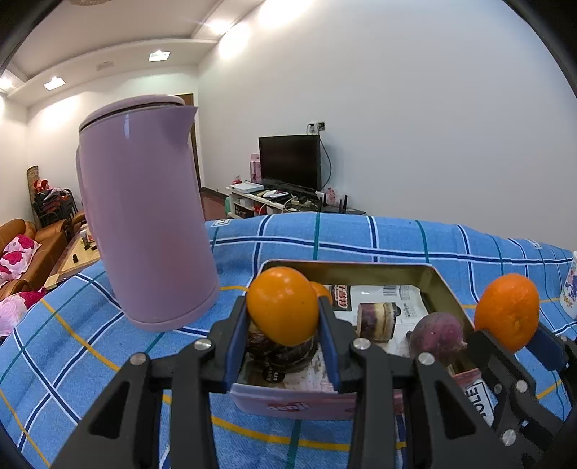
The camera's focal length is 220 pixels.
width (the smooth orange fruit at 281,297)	3 centimeters
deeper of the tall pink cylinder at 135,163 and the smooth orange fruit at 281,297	The tall pink cylinder
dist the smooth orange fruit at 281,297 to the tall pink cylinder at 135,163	15 centimeters
